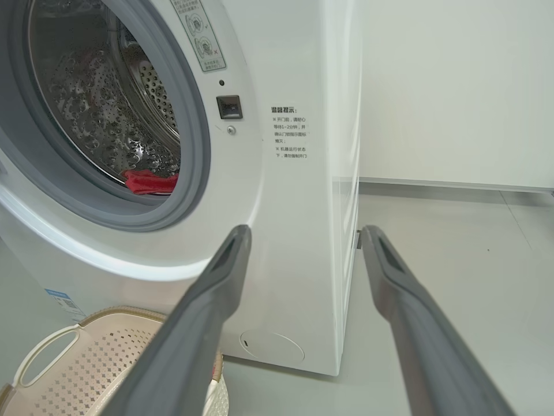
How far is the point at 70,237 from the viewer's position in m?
0.395

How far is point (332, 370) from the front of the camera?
0.386 metres

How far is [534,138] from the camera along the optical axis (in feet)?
2.085

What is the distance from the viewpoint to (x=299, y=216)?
0.830 feet

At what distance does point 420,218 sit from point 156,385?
790mm

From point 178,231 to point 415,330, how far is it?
12.03 inches

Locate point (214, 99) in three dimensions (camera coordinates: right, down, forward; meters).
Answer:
(-0.050, -0.085, 0.236)

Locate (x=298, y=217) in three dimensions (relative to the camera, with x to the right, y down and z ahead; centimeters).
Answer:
(1.9, 0.9, 25.4)

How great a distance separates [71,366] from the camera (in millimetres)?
395

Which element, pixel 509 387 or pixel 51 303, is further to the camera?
pixel 51 303

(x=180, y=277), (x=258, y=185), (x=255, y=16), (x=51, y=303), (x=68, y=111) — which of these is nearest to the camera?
(x=255, y=16)

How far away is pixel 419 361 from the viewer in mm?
59

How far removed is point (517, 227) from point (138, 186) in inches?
32.52

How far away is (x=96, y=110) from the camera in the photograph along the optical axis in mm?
522

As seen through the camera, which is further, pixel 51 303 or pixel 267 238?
pixel 51 303

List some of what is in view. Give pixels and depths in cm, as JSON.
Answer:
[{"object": "washing machine", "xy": [295, 173], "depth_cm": 23.1}, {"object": "plain white panel", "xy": [474, 86], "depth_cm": 62.2}]

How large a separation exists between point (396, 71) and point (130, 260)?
660mm

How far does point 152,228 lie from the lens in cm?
33.6
